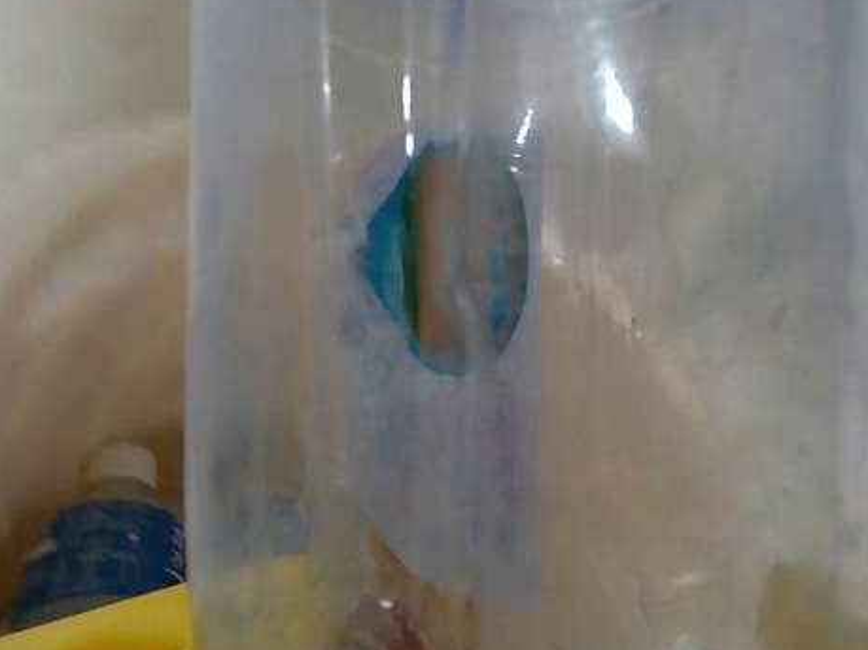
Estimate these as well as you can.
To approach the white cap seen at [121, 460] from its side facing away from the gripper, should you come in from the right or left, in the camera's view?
left
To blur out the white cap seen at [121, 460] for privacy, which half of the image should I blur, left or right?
left
